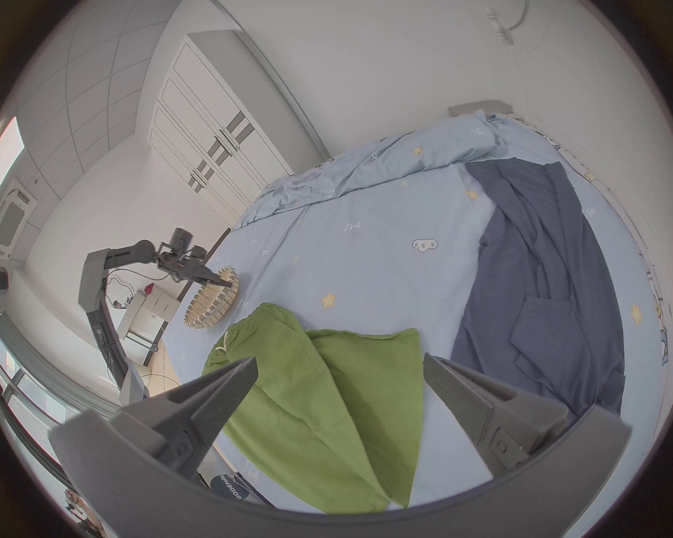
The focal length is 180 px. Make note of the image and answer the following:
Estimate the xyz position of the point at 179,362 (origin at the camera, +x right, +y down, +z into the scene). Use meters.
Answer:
(-0.661, 0.392, 0.566)

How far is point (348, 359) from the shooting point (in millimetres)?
274

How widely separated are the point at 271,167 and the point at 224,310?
50.46 inches

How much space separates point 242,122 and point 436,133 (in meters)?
1.33

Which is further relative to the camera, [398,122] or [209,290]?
[398,122]

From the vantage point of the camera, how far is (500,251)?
0.24 meters

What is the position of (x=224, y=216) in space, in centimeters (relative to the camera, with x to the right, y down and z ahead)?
(-150.7, -71.4, 216.3)

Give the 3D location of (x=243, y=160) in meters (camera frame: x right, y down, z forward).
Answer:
(-0.814, -0.952, 1.341)

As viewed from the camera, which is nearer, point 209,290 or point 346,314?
point 346,314

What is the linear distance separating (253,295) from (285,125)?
1.46 metres

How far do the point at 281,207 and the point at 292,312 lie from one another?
27.36 inches

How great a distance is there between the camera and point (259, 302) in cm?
51.9

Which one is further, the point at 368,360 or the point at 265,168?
the point at 265,168

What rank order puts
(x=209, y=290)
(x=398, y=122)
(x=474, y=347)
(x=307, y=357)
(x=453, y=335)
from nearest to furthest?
(x=474, y=347), (x=453, y=335), (x=307, y=357), (x=209, y=290), (x=398, y=122)

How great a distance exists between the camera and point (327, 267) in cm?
46.4

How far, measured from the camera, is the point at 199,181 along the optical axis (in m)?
1.71

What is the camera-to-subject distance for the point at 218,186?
5.552 feet

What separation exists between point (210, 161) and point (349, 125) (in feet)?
4.54

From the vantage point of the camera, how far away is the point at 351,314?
0.34m

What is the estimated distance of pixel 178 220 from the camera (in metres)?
2.27

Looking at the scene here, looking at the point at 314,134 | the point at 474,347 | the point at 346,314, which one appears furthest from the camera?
the point at 314,134

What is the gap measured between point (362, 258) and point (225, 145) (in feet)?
5.48

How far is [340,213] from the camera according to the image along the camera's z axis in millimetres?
606
